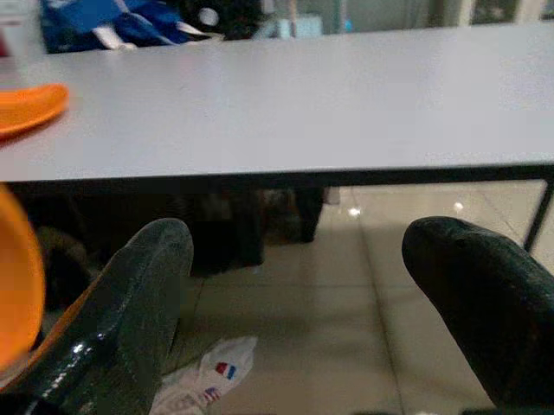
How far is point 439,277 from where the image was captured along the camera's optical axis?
8.7cm

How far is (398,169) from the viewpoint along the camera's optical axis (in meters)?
0.254

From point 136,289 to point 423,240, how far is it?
7.2cm

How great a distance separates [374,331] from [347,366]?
12.4cm

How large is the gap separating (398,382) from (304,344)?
23.6 centimetres

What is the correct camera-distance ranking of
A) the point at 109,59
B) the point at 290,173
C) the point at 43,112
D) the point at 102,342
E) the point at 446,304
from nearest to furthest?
1. the point at 102,342
2. the point at 446,304
3. the point at 290,173
4. the point at 43,112
5. the point at 109,59

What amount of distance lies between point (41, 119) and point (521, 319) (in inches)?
17.81

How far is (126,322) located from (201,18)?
1.167 meters

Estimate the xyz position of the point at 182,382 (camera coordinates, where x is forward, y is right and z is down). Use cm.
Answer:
(80.3, -22.0, 40.2)

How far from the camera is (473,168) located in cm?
24.9

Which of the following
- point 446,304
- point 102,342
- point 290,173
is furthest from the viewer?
point 290,173

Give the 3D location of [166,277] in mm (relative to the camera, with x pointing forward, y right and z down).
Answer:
(80, -25, 16)

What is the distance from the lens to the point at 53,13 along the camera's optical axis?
91.8 cm

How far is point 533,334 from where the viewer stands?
0.060 metres

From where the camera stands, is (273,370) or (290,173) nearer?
(290,173)

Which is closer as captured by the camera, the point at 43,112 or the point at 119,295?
the point at 119,295

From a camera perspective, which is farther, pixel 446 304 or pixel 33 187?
pixel 33 187

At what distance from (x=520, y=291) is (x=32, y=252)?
1.049 ft

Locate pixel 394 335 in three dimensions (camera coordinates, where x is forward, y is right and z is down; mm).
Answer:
(895, 300, 328)

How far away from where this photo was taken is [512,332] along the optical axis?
0.065 meters

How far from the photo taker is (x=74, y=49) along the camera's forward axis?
0.946m

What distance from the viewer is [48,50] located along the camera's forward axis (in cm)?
97.7

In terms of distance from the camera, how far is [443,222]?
3.64 inches
